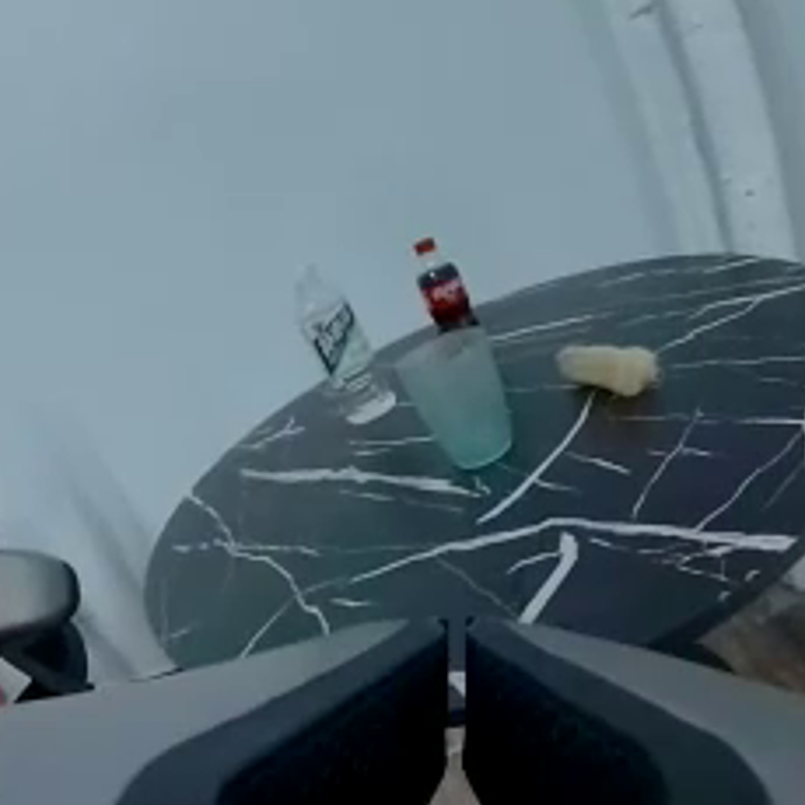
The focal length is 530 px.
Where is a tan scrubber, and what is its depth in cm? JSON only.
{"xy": [603, 365], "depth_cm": 44.3}
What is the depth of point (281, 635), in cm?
31.1
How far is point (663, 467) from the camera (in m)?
0.33
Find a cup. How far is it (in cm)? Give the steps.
Location: (446, 379)
Edge pixels: (422, 416), (503, 383)
Span in the image = sqrt((503 - 422)^2 + (416 - 383)^2) = 87 px
Physical span ≈ 6.8 cm
Depth = focal length * physical span / span in the image = 530 * 6.8 / 87 = 41.4 cm
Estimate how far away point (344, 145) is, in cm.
102.0
